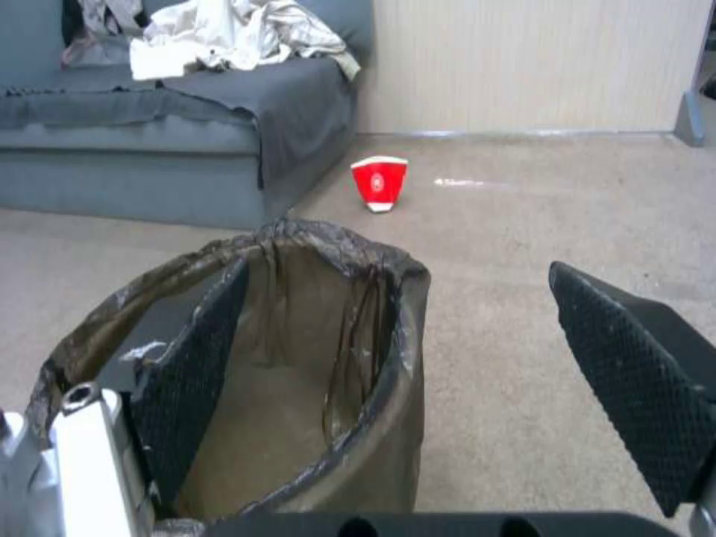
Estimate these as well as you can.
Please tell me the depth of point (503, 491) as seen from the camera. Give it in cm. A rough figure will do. ~42 cm
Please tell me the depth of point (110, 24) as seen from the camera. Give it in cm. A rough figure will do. ~145 cm
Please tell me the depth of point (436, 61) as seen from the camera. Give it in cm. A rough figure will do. ~136 cm
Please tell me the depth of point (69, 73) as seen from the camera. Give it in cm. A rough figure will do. ~129 cm
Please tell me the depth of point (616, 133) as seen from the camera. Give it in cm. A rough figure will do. ~128 cm
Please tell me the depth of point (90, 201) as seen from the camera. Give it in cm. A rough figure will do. ~114 cm
